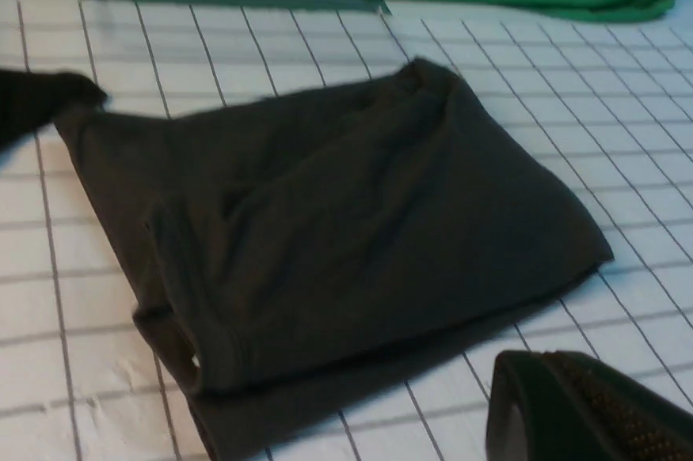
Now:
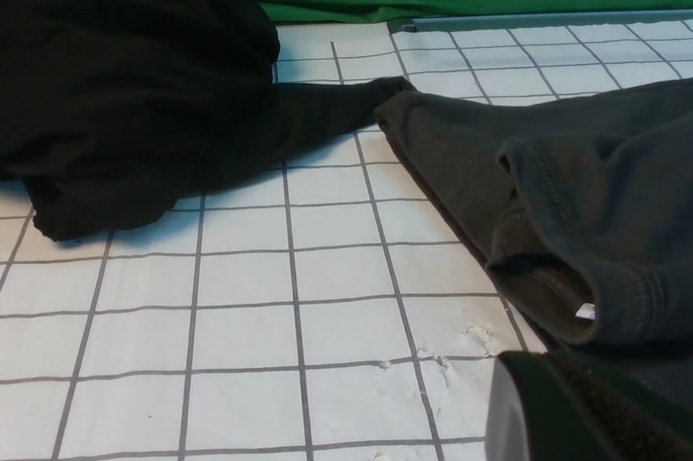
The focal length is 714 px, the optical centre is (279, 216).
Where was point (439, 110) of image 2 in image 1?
[111, 129]
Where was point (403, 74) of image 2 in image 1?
[88, 58]
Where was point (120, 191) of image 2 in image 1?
out of view
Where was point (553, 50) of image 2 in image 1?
[226, 38]
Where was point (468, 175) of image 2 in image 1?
[131, 210]
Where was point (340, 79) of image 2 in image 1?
[24, 57]
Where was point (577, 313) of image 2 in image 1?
[193, 360]
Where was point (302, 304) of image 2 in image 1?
out of view
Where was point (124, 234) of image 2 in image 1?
out of view
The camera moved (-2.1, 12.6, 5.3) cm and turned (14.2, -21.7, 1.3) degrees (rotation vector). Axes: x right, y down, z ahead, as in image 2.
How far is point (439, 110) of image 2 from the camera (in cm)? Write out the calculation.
Match in image 1: (111, 129)
Lens distortion: small
Corrected for the turn = (111, 129) rotated by (-14.2, 21.7, -1.3) degrees = (387, 310)
Parallax in y = 310 - 110 = 200 px
Pixels from centre = 310 - 216 = 94 px
Depth = (focal length * move down - pixels from centre * move ahead) / parallax = (714 * 12.6 - 94 * 5.3) / 200 = (8996.4 - 498.2) / 200 = 8498.2 / 200 = 42.5 cm
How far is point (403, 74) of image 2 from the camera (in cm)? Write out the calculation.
Match in image 1: (88, 58)
Lens distortion: small
Corrected for the turn = (88, 58) rotated by (-14.2, 21.7, -1.3) degrees = (364, 242)
Parallax in y = 242 - 74 = 168 px
Pixels from centre = 242 - 216 = 26 px
Depth = (focal length * move down - pixels from centre * move ahead) / parallax = (714 * 12.6 - 26 * 5.3) / 168 = (8996.4 - 137.8) / 168 = 8858.6 / 168 = 52.7 cm
